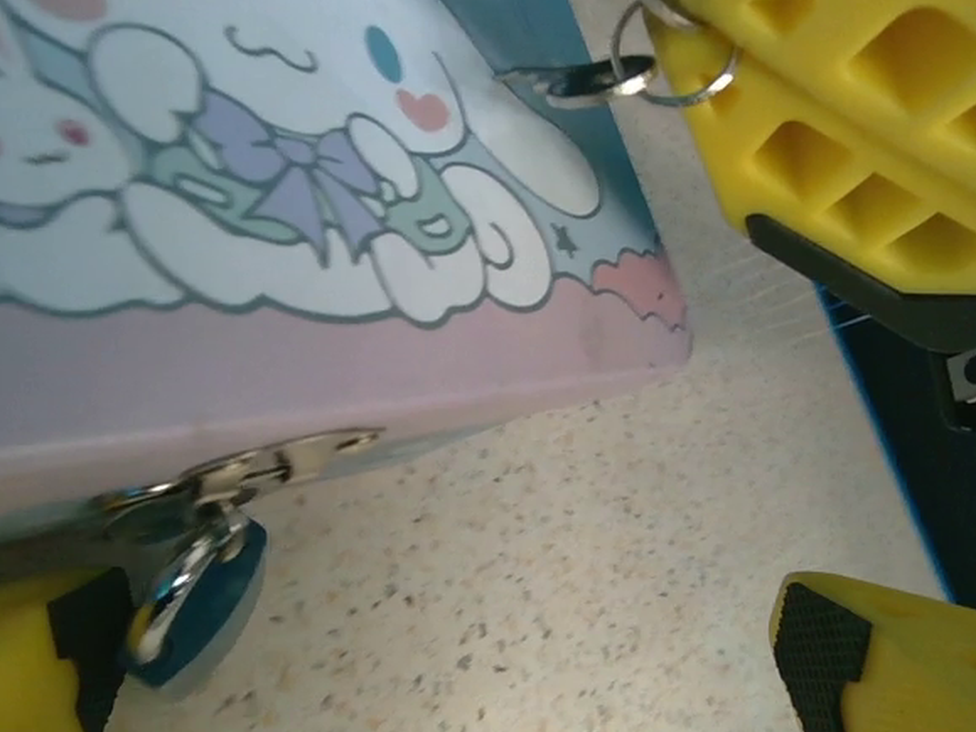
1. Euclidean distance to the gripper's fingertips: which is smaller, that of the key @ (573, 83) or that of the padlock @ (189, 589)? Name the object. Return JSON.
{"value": "padlock"}
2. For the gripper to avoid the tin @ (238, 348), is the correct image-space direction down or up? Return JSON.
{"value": "down"}
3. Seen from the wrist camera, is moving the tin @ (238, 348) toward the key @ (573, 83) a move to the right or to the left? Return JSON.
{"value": "right"}
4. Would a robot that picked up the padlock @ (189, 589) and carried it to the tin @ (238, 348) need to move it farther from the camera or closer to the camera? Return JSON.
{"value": "closer"}
